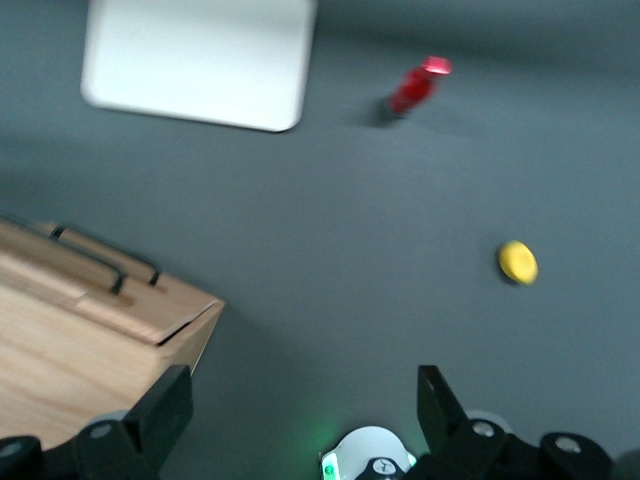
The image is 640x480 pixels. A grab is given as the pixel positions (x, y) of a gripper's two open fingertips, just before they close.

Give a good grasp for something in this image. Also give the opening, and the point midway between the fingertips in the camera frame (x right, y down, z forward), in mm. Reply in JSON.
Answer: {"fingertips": [[411, 67], [441, 83]], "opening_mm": 53, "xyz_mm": [156, -252, 584]}

